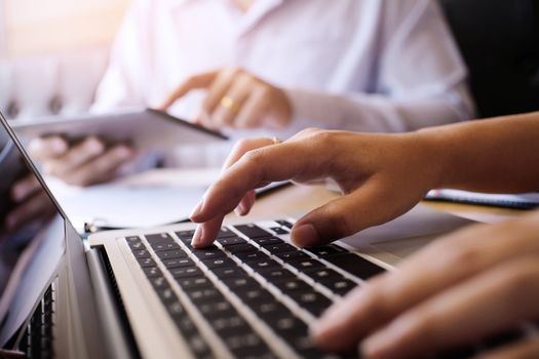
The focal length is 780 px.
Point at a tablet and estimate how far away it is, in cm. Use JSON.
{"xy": [123, 129], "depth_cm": 77.2}
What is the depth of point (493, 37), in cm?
105.4
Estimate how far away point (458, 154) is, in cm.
54.0
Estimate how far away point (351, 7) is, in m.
1.137
